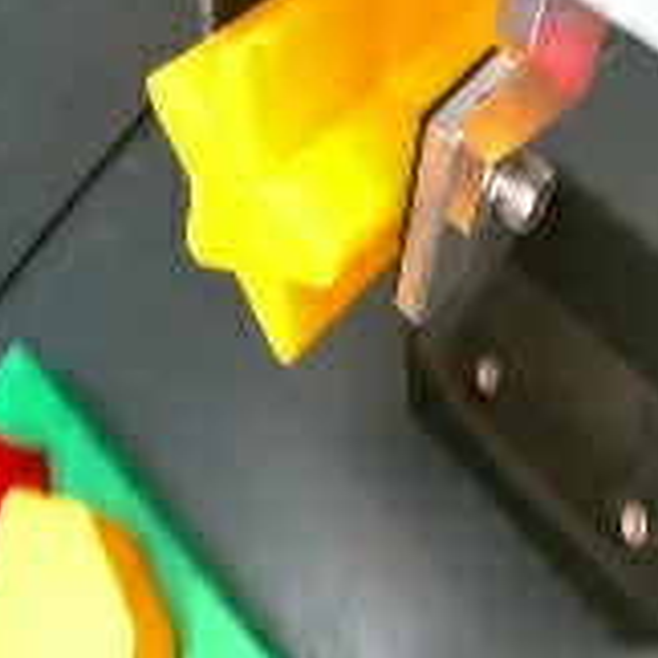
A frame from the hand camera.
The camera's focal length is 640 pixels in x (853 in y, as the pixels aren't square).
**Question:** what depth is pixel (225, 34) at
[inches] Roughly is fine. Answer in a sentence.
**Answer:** Looking through the camera, pixel (225, 34) is about 5 inches away.

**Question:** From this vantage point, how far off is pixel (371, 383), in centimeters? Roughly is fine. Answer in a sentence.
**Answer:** In camera coordinates, pixel (371, 383) has a depth of 32 centimeters.

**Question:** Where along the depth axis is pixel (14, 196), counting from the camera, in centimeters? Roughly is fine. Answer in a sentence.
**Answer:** From the lens, pixel (14, 196) is about 35 centimeters away.

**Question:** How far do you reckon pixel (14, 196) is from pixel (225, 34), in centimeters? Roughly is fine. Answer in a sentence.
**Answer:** Taking depth into account, pixel (14, 196) and pixel (225, 34) are 27 centimeters apart.

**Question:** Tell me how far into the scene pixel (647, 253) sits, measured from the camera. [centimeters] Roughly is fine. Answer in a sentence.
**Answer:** The distance from the camera to pixel (647, 253) is 28 centimeters.

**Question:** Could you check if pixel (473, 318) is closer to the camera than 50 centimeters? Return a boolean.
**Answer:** true

